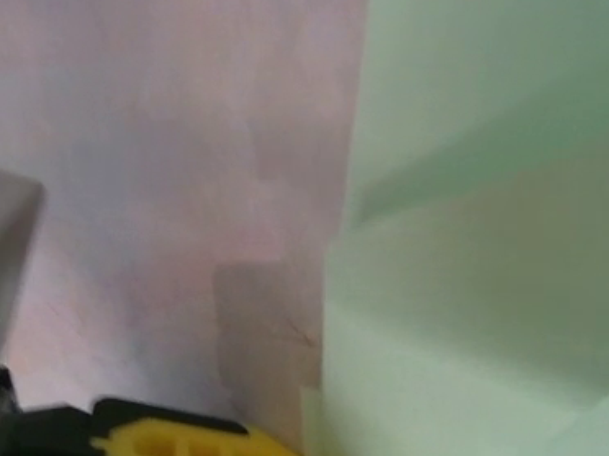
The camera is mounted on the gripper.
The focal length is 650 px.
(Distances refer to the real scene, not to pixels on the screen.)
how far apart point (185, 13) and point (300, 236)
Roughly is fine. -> About 55 mm.
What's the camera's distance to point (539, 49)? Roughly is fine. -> About 94 mm.
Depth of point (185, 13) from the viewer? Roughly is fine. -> About 142 mm.
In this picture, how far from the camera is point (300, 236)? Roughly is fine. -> About 138 mm.
